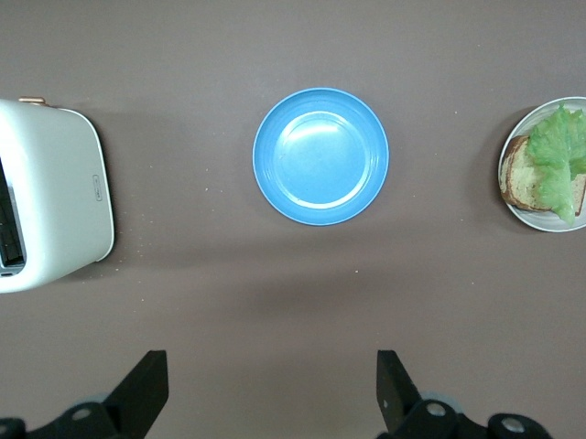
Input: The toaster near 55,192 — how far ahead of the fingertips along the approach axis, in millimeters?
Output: 259 millimeters ahead.
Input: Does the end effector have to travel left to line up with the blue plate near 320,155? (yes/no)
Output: No
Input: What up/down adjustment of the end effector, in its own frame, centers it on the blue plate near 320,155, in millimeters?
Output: The gripper should go 131 millimeters up.
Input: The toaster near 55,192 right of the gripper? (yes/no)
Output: No
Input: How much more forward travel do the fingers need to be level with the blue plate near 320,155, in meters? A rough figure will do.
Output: 0.38 meters or so.
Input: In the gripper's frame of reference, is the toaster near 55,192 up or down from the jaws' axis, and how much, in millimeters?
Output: Move 76 millimeters up.
